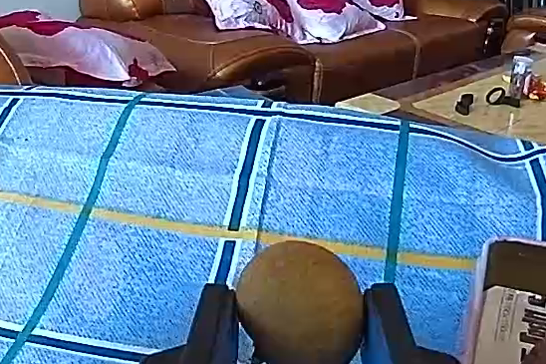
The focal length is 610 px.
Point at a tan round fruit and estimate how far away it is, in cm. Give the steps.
Position in the image: (298, 324)
Edges: (246, 331), (360, 287)
Apparent size = sqrt((360 - 246)^2 + (331 - 287)^2) = 122 px
Physical size ≈ 2.3 cm
Distance = focal length * physical size / apparent size = 610 * 2.3 / 122 = 11.5 cm
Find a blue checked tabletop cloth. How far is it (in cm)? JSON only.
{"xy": [108, 216], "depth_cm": 30.4}
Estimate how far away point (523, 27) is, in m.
3.175
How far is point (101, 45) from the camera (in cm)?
140.1
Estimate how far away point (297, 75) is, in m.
2.123
